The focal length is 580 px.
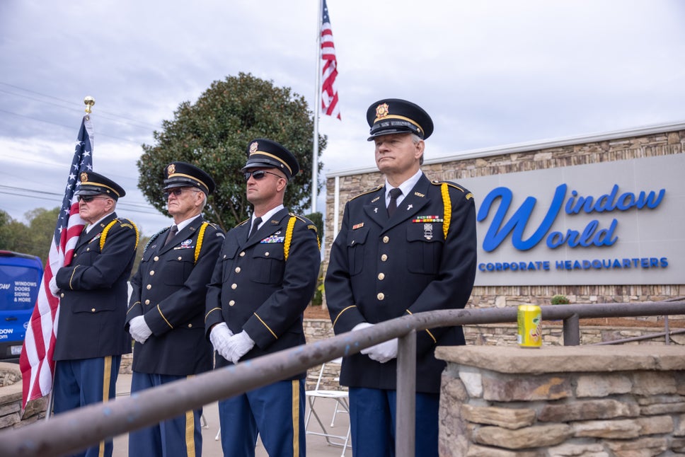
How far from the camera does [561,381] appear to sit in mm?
2117

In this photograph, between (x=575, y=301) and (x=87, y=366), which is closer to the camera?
(x=87, y=366)

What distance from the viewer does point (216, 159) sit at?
16391 mm

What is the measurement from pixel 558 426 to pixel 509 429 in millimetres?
229

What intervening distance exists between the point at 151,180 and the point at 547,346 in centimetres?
1679

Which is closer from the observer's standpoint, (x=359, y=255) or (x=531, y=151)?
(x=359, y=255)

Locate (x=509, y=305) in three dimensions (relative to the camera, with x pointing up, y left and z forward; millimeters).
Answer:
(-1388, -3025, 10508)

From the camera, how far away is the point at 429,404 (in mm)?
2373

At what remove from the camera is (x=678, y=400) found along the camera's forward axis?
93.7 inches

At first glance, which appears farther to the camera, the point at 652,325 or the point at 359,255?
the point at 652,325

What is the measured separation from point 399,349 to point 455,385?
1.26ft

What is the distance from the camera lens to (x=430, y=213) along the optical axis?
2.61m

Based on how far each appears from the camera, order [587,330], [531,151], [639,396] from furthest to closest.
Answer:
1. [531,151]
2. [587,330]
3. [639,396]

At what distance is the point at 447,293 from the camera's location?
242 cm

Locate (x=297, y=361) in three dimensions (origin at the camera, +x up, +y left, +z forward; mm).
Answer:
(-322, 109, 1409)

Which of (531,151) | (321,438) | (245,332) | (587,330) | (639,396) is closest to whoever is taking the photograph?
(639,396)

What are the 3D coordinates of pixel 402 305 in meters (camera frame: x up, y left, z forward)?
(-0.33, -0.26, 2.51)

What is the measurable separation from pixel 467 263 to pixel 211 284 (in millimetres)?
1660

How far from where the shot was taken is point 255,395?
9.61 ft

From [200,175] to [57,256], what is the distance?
4.54 ft

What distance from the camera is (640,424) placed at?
2254 millimetres

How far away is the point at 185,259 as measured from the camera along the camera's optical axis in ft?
12.3

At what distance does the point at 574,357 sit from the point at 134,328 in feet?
8.45
